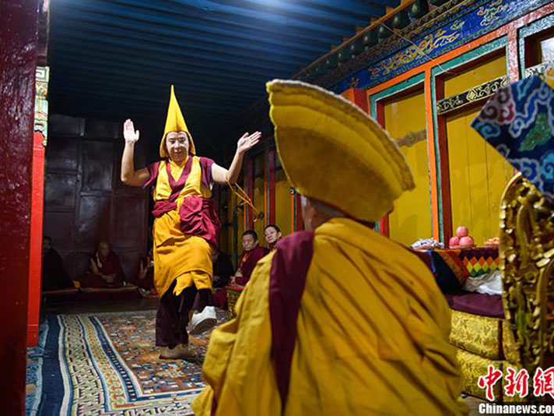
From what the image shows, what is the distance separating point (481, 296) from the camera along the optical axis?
2946 mm

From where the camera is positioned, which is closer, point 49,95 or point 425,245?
point 425,245

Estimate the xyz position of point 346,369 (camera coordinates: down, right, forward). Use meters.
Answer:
(0.42, 0.18, 1.17)

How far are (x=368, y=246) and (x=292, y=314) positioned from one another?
11.2 inches

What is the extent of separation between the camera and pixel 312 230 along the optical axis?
1.27 m

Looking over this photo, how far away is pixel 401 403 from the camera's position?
3.88 feet

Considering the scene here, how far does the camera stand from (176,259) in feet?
11.4

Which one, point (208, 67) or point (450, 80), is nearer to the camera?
point (450, 80)

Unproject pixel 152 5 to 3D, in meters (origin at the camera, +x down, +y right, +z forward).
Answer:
(-2.22, -1.36, 4.91)

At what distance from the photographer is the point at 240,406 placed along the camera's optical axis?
115cm

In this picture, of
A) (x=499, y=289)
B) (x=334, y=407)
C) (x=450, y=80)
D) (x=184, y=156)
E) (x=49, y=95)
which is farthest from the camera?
(x=49, y=95)

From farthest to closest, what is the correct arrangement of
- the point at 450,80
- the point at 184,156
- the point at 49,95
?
1. the point at 49,95
2. the point at 450,80
3. the point at 184,156

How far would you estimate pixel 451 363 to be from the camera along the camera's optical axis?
4.25 ft

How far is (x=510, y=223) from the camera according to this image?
144cm

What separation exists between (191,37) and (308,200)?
4.90 metres

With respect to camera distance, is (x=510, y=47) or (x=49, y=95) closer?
(x=510, y=47)

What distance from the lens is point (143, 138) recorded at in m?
9.87

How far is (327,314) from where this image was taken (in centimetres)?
119

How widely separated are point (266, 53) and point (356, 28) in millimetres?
1329

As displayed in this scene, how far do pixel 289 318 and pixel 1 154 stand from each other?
916mm

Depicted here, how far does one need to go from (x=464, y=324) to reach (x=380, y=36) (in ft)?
12.1

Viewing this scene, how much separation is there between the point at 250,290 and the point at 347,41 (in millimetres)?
5149

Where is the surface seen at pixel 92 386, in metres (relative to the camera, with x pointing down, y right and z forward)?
(1.10, -1.15, 2.80)
